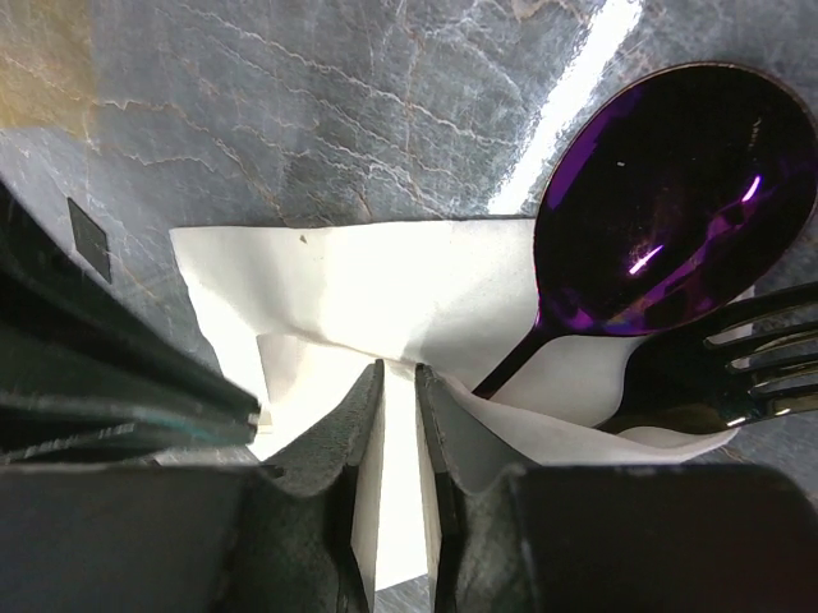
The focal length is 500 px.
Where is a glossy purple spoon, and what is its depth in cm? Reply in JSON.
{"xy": [680, 194], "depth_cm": 9.0}
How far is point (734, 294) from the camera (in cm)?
9.1
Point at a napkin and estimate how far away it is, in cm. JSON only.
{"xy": [297, 307], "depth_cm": 18.0}
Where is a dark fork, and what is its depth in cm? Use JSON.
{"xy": [685, 386], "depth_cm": 10.4}
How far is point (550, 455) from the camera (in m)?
0.13
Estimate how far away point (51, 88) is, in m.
0.23
